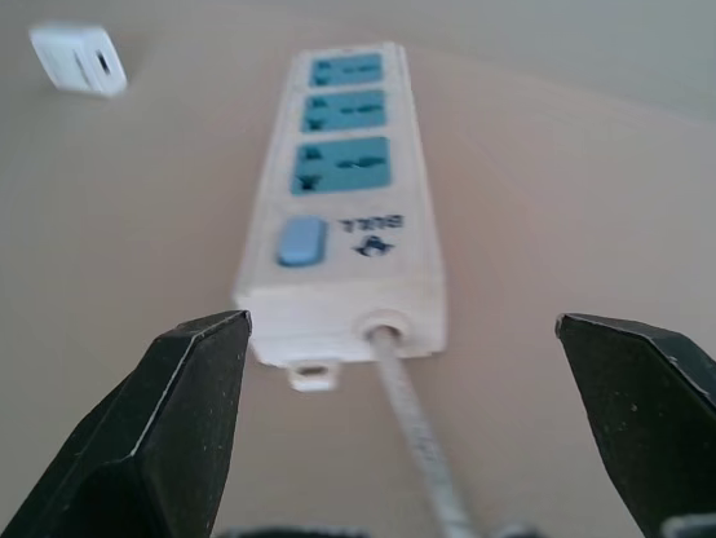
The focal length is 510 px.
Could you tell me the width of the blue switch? around 1.5 centimetres
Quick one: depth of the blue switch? around 16.6 centimetres
